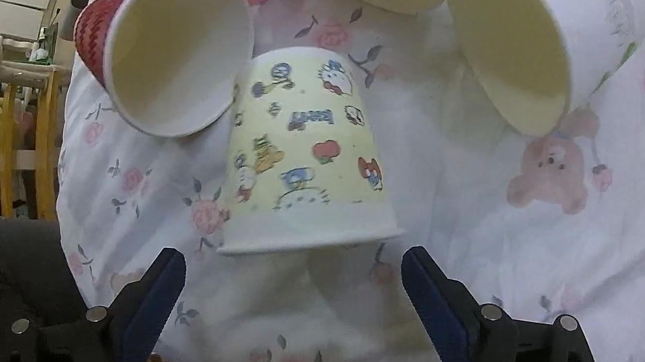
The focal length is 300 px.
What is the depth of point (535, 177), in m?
0.10
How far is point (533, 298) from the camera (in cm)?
9.0
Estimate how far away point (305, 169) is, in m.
0.09
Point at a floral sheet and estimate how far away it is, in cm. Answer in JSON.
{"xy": [526, 259], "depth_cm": 9.9}
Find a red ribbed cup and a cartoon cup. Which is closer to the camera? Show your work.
Red ribbed cup: pixel (167, 48), depth: about 13.9 cm
Cartoon cup: pixel (305, 151), depth: about 9.0 cm
Depths: 9.0 < 13.9
Closer to the camera: cartoon cup
